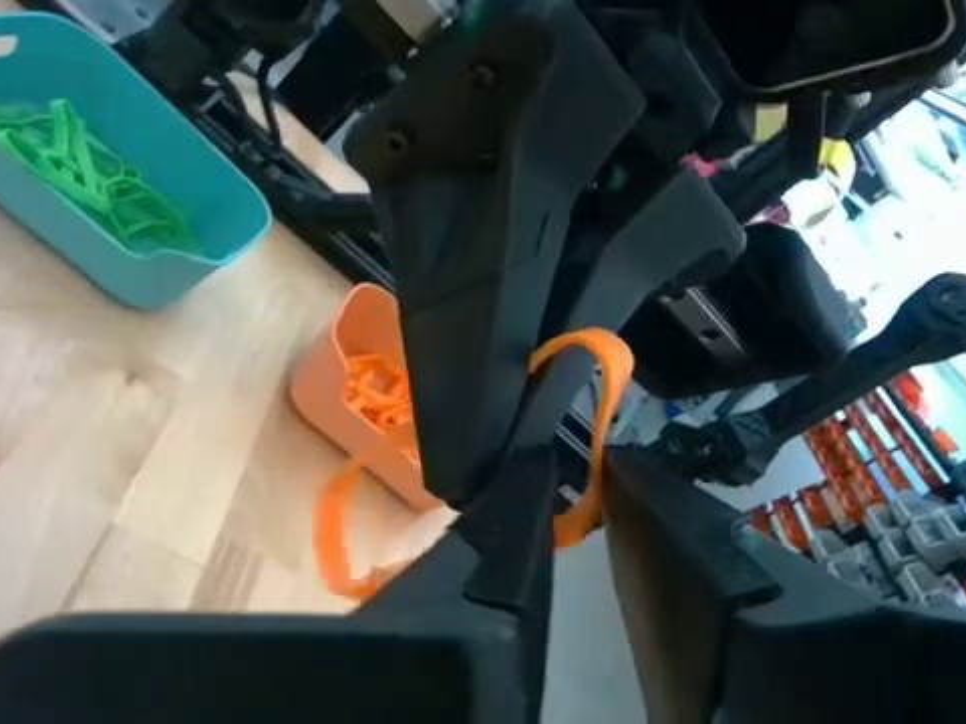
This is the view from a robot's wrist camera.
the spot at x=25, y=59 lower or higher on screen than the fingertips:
higher
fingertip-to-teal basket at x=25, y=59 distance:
40.1 centimeters
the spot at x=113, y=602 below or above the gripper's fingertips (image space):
below
